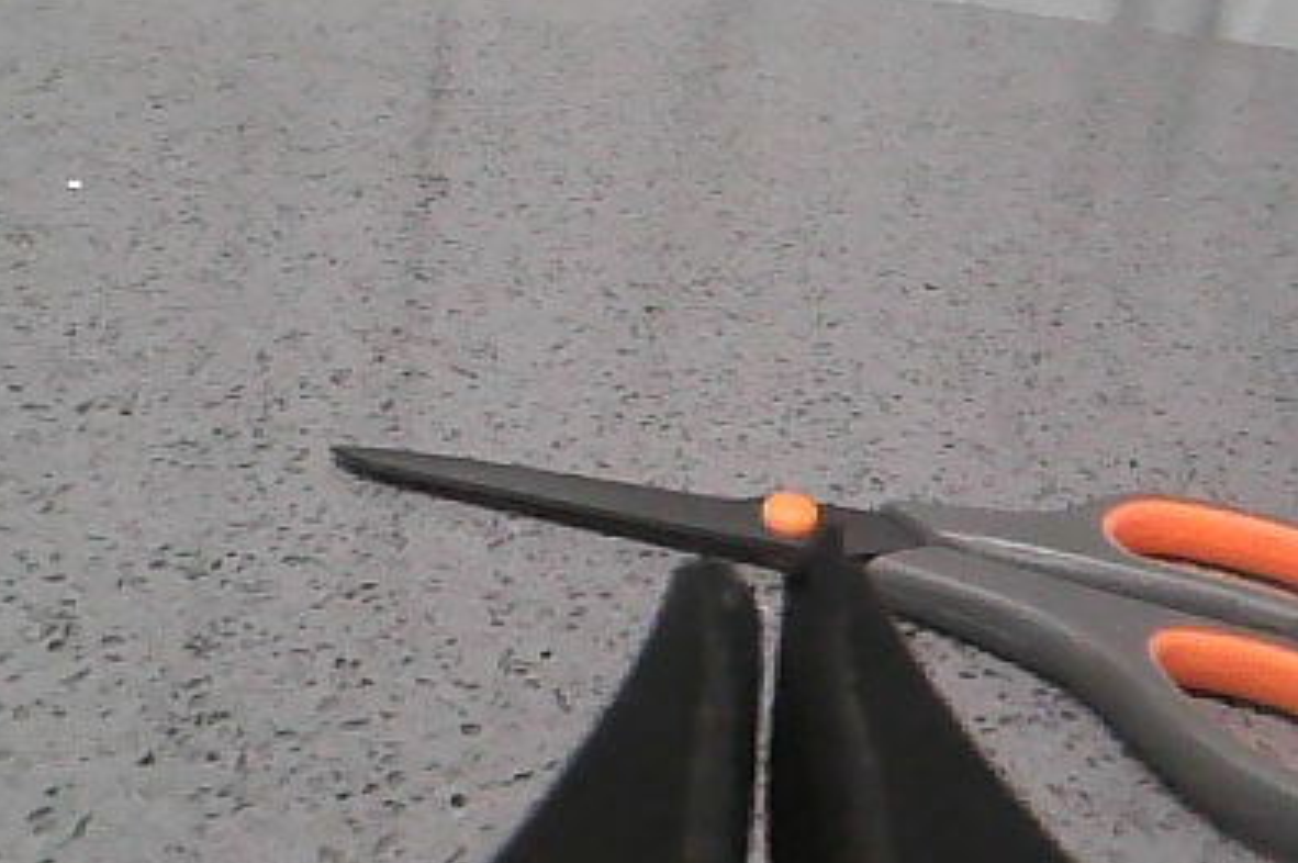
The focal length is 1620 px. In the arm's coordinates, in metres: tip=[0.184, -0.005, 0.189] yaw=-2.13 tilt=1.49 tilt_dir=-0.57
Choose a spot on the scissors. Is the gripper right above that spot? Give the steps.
Scissors: at (1039, 597)
Where the gripper would land: below the picture
Error right in the picture ≈ 0.058 m
Error up in the picture ≈ 0.122 m
Picture right, in the arm's axes = (cos(yaw), sin(yaw)) = (cos(-2.13), sin(-2.13)) = (-0.531, -0.848)
Picture up, in the arm's axes = (-sin(yaw), cos(yaw)) = (0.848, -0.531)
Move = error right · picture right + error up · picture up = 0.058 · (-0.531, -0.848) + 0.122 · (0.848, -0.531) = (0.073, -0.114) m
Goal = tip + move = (0.184, -0.005) + (0.073, -0.114) = (0.257, -0.119) m
Distance to move = √(0.073² + (-0.114)²) = 0.135 m
Lined up (within 0.02 m)? 0.135 ≥ 0.02, so no
